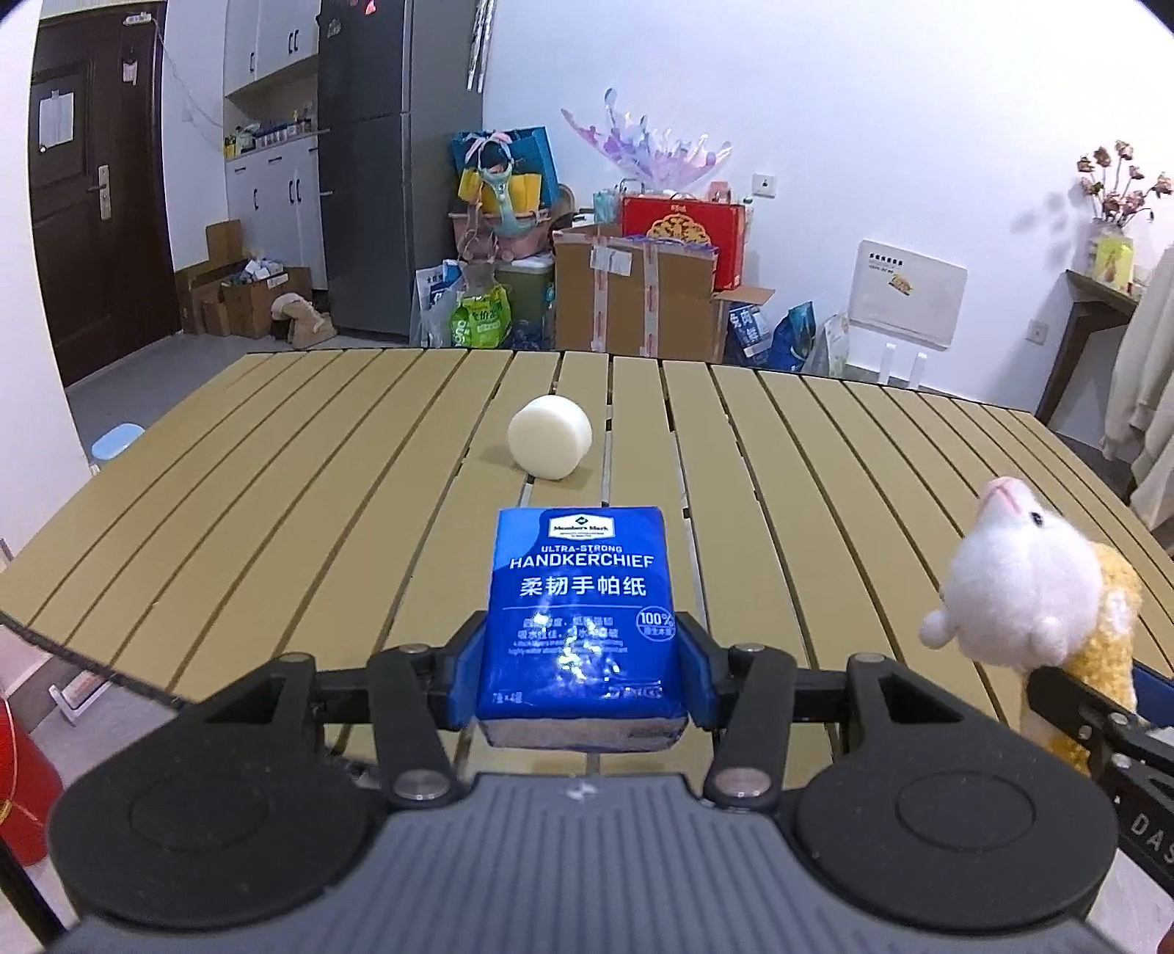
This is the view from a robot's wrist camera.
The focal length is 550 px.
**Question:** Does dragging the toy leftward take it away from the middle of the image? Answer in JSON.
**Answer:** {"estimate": "no"}

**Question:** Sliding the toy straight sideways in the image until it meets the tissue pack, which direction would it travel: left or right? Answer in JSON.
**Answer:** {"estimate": "left"}

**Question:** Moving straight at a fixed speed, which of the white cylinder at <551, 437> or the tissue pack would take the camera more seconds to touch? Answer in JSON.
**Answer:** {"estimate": "the white cylinder"}

